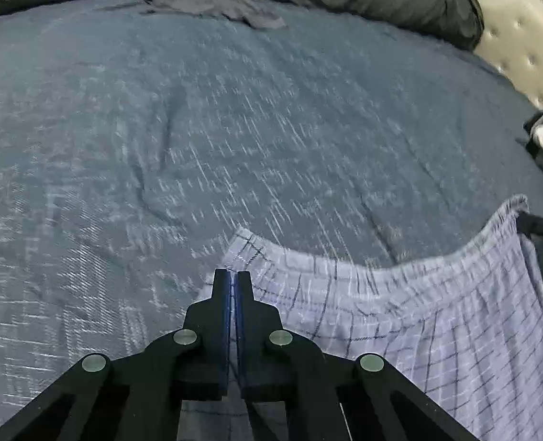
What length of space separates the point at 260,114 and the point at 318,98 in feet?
0.284

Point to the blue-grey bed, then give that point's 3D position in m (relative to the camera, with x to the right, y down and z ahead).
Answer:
(86,141), at (-0.130, -0.055, 0.175)

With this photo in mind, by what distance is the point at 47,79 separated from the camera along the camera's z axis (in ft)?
0.708

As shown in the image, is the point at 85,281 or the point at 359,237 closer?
the point at 85,281

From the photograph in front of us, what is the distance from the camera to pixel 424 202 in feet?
0.747

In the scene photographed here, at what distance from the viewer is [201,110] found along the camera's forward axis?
228mm

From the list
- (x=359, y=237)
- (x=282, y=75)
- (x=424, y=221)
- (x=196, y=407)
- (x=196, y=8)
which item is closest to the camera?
(x=196, y=407)

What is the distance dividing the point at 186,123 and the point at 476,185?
30.6cm

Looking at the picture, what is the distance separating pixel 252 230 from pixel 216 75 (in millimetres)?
195

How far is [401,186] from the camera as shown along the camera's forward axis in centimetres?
23.1

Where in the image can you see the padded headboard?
[539,31]

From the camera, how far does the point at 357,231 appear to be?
0.187 metres

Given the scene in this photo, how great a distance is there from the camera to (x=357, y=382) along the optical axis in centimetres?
6.6

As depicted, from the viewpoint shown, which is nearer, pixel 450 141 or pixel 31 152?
pixel 31 152

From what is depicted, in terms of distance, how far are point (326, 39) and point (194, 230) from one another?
0.479 metres

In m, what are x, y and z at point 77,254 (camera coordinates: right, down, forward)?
(-0.097, 0.019, 0.127)

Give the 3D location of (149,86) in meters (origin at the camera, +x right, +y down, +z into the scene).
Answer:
(-0.109, -0.123, 0.236)

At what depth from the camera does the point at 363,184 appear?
217 mm

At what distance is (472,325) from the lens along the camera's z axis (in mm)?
144

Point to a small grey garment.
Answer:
[215, 5]
